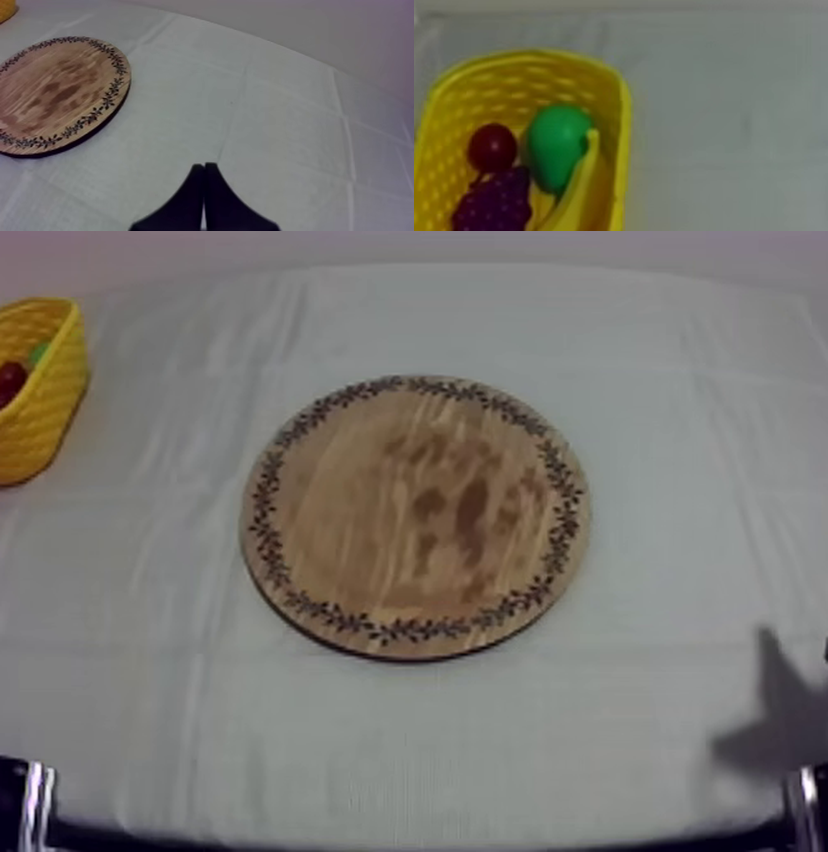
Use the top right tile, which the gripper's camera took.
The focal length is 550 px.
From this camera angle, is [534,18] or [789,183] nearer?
[789,183]

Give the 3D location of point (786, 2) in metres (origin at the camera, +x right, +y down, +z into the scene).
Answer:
(0.207, -0.142, 0.658)

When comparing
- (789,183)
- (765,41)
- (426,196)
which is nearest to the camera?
(426,196)

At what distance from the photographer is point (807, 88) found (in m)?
0.592

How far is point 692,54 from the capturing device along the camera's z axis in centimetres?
63.3

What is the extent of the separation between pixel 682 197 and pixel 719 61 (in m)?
0.175

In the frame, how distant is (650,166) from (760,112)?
0.441 ft

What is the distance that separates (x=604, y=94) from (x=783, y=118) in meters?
0.199

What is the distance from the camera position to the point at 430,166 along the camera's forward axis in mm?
473

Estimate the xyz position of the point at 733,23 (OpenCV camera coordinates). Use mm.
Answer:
(137, -112, 653)

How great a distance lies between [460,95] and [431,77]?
15.0 cm

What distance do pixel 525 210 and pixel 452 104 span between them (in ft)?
0.405

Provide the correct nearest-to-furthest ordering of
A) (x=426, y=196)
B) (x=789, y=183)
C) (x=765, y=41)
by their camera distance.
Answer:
(x=426, y=196) → (x=789, y=183) → (x=765, y=41)

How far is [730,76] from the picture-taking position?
0.612 metres

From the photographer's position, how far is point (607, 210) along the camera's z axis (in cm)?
47.9

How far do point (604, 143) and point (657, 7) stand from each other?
9.56 inches

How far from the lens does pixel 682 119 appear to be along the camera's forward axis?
58.7 cm

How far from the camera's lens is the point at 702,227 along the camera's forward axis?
519mm

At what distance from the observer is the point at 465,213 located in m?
0.481

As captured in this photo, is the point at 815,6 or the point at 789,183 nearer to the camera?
the point at 789,183

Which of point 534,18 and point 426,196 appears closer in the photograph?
point 426,196

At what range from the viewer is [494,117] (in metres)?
0.552

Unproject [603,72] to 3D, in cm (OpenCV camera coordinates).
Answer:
(-1.7, -4.0, 51.6)
